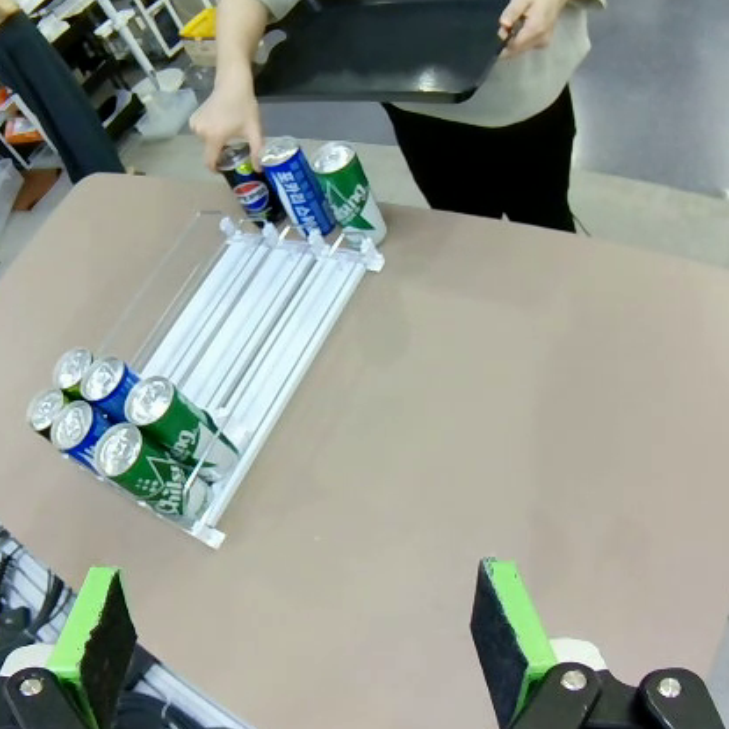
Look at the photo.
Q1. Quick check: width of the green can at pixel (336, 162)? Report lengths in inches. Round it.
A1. ~2in

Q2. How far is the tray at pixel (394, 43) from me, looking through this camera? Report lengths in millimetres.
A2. ~697mm

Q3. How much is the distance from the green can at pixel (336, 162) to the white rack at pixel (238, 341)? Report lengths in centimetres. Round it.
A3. ~24cm

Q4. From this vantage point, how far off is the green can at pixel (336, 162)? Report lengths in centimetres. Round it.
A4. ~67cm

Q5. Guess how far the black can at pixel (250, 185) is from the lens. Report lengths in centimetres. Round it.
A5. ~78cm

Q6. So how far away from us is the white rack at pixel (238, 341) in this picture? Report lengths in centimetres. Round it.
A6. ~75cm

